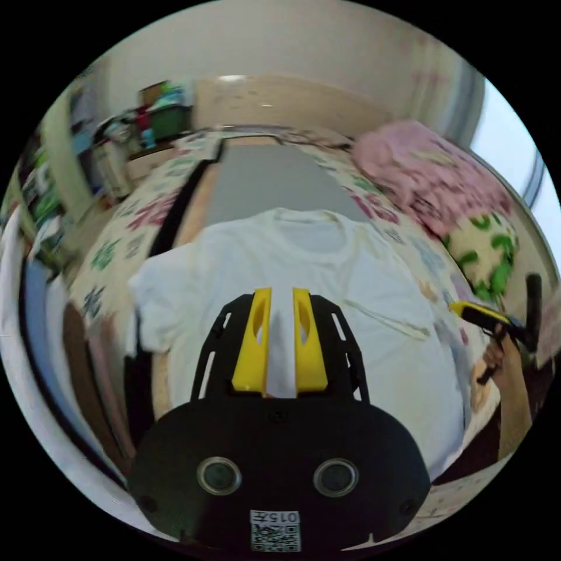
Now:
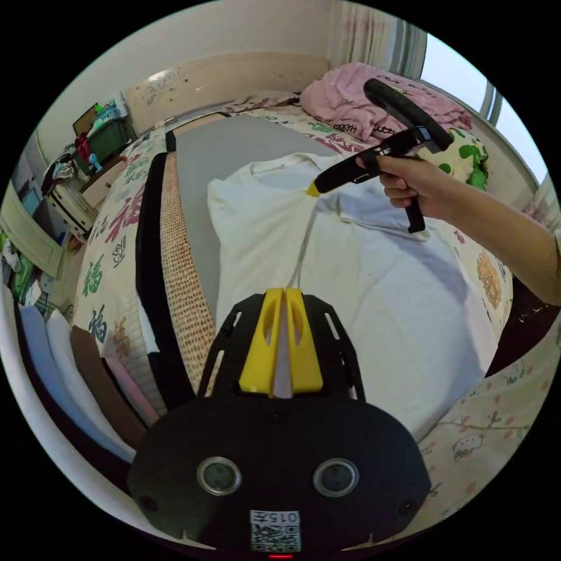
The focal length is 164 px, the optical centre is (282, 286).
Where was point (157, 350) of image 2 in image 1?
[133, 356]
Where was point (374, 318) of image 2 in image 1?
hidden
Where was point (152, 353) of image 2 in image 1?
[128, 357]
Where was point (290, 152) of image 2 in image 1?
[321, 207]
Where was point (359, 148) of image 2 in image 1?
[394, 218]
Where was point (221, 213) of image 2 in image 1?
[233, 252]
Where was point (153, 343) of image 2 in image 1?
[132, 348]
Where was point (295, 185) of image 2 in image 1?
[313, 247]
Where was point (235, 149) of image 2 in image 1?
[274, 185]
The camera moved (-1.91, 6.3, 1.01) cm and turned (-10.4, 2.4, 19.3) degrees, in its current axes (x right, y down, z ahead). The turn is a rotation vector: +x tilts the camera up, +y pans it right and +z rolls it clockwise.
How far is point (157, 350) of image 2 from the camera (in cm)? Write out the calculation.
Same point in image 1: (133, 356)
Lens distortion: too large to triangulate
Depth ≈ 20.9 cm
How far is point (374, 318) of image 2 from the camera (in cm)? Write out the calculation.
Same point in image 1: hidden, so can't triangulate
Depth ≈ 23.6 cm
